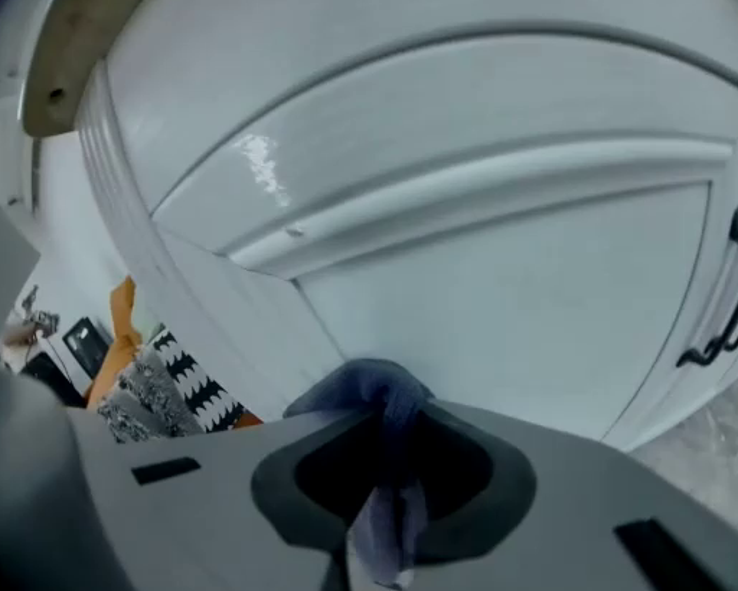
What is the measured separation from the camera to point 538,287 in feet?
0.19

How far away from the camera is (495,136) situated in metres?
0.04

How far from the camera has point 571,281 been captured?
0.05 meters

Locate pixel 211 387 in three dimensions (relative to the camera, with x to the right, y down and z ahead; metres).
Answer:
(-0.297, 0.168, 0.355)

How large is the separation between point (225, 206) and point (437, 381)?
0.325ft

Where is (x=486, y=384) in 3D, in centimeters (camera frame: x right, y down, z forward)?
(5.0, 4.0, 8.3)

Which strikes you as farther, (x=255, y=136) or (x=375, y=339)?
(x=375, y=339)

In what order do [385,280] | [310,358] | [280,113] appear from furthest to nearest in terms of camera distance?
[310,358] > [385,280] > [280,113]

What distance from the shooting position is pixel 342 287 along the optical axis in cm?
7.1

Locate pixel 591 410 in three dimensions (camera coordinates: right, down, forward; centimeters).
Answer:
(13.4, 7.4, 8.5)

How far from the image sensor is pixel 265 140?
4.6 centimetres

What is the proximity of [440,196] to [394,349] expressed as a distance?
2.30 inches

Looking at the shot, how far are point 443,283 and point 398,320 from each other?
2.0cm

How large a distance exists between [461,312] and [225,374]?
130 millimetres

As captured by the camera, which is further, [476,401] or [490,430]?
[476,401]

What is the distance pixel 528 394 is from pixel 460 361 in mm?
46

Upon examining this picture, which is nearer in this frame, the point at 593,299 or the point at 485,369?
the point at 593,299

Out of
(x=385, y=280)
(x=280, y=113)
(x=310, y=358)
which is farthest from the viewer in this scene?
(x=310, y=358)

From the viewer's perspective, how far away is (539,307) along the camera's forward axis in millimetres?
61

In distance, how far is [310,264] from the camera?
0.07m

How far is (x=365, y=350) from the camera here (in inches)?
3.72

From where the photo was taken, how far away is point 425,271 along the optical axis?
6.3 centimetres

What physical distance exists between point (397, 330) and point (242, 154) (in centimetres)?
7.1
